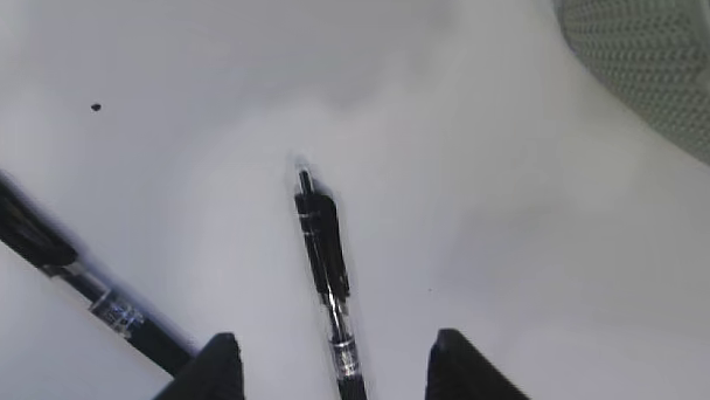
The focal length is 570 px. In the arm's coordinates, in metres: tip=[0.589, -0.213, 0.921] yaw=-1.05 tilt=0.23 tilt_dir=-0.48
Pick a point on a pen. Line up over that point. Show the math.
Pen: at (317, 208)
Where the gripper would land: (269, 200)
Gap right in the image ≈ 0.019 m
Gap up in the image ≈ -0.002 m
Image right, in the arm's axes = (cos(yaw), sin(yaw)) = (cos(-1.05), sin(-1.05)) = (0.498, -0.867)
Image up, in the arm's axes = (-sin(yaw), cos(yaw)) = (0.867, 0.498)
Move = gap right × image right + gap up × image up = 0.019 × (0.498, -0.867) + (-0.002) × (0.867, 0.498) = (0.008, -0.017) m
Goal = tip + move = (0.589, -0.213) + (0.008, -0.017) = (0.597, -0.230) m
Length of the move = √(0.008² + (-0.017)²) = 0.019 m
Lined up before the move (within 0.02 m)? 0.019 < 0.02, so yes
